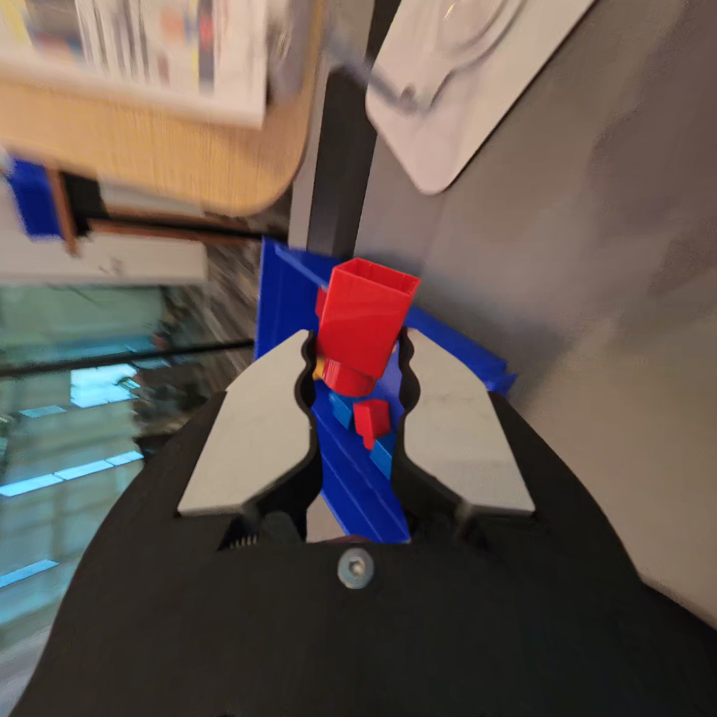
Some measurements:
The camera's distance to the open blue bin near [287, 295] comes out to 40.3 cm.
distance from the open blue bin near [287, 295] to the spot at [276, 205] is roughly 197.4 cm
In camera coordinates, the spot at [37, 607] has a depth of 341.9 cm.
